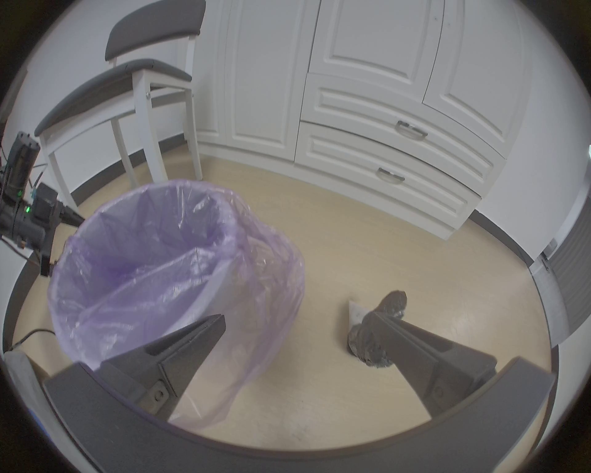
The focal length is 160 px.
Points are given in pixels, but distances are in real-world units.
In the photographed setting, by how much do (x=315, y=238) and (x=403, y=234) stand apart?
0.379m

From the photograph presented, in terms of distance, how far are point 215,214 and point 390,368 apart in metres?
0.424

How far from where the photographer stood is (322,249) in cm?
45.6

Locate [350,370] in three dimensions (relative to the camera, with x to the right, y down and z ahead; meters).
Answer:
(0.107, 0.261, 0.245)

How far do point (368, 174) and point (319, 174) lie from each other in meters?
0.209

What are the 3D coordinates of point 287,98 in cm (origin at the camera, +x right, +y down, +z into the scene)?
(-3.1, -53.3, 49.4)

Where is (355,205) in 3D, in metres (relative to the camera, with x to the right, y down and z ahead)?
(0.255, -0.135, 0.651)

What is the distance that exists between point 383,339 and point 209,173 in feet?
2.824

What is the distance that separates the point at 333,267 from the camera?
41.5cm

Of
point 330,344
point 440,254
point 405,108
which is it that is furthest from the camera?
point 440,254

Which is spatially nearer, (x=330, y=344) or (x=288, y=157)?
(x=330, y=344)

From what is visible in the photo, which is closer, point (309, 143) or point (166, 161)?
point (309, 143)

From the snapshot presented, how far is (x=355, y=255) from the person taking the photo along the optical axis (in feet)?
1.495

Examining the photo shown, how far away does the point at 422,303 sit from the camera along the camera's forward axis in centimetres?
36.0

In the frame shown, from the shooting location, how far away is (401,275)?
42.3 cm

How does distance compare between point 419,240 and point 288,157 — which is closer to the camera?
point 419,240

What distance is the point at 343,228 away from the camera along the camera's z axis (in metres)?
0.532

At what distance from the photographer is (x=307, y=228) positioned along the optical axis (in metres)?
0.508

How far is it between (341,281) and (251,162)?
722 mm

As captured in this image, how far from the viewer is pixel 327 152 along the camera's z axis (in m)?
0.587

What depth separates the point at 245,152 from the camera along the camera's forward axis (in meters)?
0.746

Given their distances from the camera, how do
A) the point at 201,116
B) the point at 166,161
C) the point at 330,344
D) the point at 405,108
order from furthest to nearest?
the point at 166,161 → the point at 201,116 → the point at 405,108 → the point at 330,344

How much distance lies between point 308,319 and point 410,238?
1.713ft
